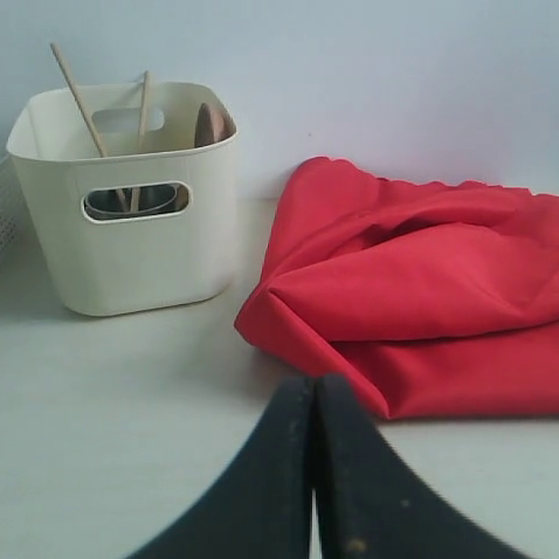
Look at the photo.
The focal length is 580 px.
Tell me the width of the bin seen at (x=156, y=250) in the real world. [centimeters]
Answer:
16.0 cm
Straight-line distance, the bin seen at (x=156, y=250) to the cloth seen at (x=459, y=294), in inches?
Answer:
9.5 in
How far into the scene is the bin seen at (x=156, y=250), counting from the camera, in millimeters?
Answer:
467 mm
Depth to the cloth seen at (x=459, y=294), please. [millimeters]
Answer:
440 mm
